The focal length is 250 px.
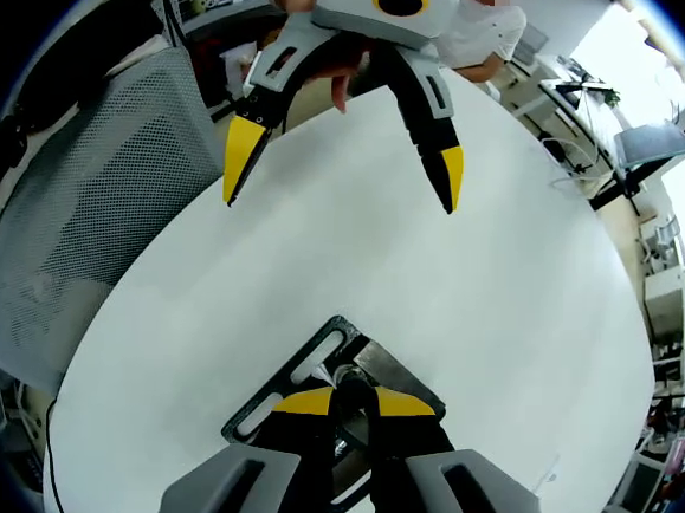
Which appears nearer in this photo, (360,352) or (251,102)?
(251,102)

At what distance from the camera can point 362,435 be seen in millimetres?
136

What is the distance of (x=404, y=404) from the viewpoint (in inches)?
3.25

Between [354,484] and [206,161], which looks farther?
[206,161]

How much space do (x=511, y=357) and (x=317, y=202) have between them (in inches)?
10.31

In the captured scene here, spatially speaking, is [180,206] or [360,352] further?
[180,206]

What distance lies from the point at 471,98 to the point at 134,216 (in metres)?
0.556

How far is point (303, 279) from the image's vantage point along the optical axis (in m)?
0.210

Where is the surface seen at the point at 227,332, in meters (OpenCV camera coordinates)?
(-0.096, 0.063, 0.187)

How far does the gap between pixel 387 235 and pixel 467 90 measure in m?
0.394

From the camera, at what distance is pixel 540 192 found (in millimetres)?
302

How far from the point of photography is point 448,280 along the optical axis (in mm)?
227

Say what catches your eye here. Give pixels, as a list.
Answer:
- grey mesh chair [109,182]

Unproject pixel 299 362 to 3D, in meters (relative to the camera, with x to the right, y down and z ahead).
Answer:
(-0.034, 0.084, 0.184)

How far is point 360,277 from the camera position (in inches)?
8.55

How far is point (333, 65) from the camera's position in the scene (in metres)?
0.142

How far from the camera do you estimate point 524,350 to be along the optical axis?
0.702 feet

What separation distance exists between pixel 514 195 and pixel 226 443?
1.445 ft
